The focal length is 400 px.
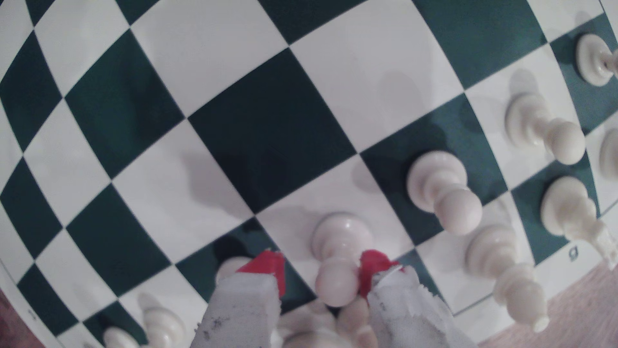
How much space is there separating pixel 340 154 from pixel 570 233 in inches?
3.22

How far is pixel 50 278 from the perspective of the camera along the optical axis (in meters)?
0.14

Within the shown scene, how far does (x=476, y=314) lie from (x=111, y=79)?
158 mm

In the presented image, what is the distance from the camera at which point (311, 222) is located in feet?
0.41

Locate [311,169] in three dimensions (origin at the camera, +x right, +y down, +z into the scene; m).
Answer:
(-0.004, -0.004, 0.118)

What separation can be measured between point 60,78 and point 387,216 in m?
0.13

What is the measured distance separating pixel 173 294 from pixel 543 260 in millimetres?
142

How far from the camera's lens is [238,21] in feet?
0.34

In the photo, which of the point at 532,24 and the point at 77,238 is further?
the point at 77,238

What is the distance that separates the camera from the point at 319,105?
0.11 metres

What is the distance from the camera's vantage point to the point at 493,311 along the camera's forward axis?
137 millimetres

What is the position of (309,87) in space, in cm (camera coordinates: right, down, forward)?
(-0.4, -2.7, 11.0)

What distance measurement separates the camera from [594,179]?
11.9 centimetres

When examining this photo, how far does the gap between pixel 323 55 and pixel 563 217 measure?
0.09 m

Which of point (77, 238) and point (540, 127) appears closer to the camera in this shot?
point (540, 127)

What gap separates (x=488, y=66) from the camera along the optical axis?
0.351ft

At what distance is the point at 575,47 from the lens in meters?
0.10

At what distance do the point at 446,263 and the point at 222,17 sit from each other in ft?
0.35

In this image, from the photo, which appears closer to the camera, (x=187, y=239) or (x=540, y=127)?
(x=540, y=127)

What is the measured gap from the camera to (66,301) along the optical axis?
13.9 cm

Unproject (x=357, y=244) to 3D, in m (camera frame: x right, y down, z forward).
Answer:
(0.010, 0.019, 0.119)
